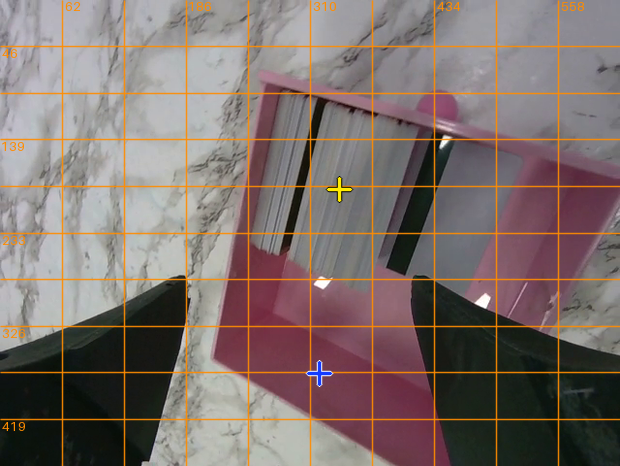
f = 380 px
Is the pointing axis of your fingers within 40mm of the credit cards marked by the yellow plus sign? Yep
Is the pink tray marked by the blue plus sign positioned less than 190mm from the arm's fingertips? Yep
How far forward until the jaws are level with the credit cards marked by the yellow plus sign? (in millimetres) 53
